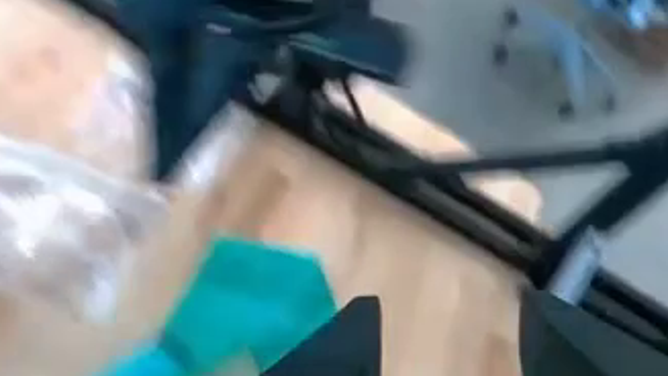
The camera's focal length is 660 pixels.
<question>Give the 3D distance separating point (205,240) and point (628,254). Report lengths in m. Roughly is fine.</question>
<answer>about 2.18 m</answer>
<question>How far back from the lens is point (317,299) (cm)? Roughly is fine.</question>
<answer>about 64 cm</answer>
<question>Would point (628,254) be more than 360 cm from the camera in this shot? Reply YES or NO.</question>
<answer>NO</answer>
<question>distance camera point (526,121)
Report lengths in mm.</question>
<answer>about 2715 mm</answer>
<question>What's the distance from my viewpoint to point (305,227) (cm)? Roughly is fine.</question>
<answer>about 70 cm</answer>
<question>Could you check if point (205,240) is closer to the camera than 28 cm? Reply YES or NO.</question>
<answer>NO</answer>
